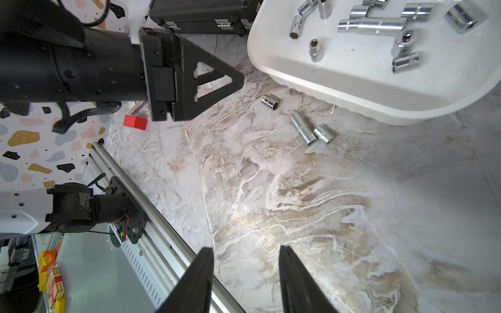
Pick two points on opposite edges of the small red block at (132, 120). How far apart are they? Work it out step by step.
Real size ≈ 5.8 cm
Opposite edges: (124, 119), (146, 124)
Apparent size = √((146 - 124)² + (124 - 119)²) = 23 px
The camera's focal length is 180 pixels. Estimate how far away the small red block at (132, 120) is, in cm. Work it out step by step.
Distance = focal length · real size / apparent size = 180 · 5.8 / 23 = 45.4 cm
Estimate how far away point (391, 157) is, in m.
0.20
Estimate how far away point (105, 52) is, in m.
0.14
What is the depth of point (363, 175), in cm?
21.5
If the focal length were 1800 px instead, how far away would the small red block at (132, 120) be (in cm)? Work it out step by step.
Distance = focal length · real size / apparent size = 1800 · 5.8 / 23 = 453.9 cm
